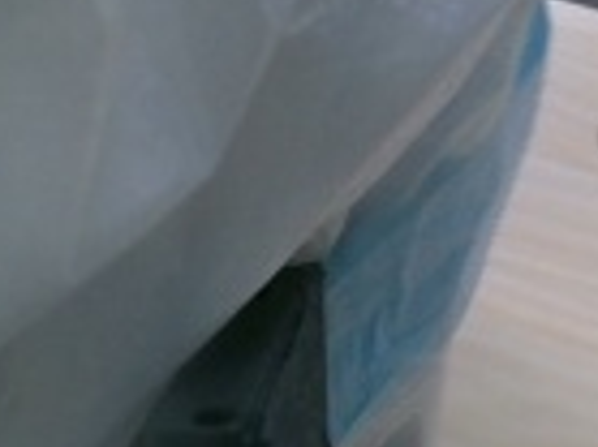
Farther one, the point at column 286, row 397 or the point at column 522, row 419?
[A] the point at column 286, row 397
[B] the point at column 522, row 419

B

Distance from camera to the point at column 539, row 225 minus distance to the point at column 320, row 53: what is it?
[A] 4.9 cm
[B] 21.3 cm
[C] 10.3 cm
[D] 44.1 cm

B

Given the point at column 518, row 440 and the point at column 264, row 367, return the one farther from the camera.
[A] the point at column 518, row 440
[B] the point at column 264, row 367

A

